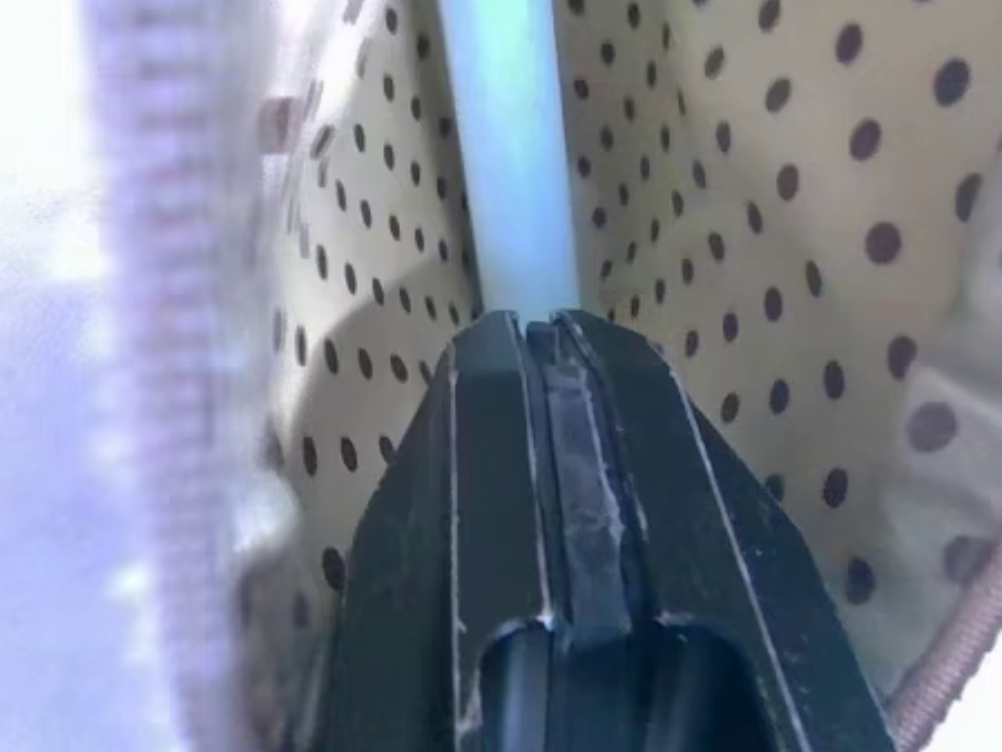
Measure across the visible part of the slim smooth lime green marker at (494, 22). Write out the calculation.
Real span ≈ 1.2 cm
Opposite edges: (443, 26), (552, 19)
Apparent span = √((552 − 443)² + (26 − 19)²) = 109 px
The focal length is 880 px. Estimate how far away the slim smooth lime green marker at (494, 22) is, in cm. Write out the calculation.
Depth = focal length × real span ÷ apparent span = 880 × 1.2 ÷ 109 = 9.7 cm
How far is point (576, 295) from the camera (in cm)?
11.0
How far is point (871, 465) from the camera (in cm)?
7.0
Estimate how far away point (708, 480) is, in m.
0.06
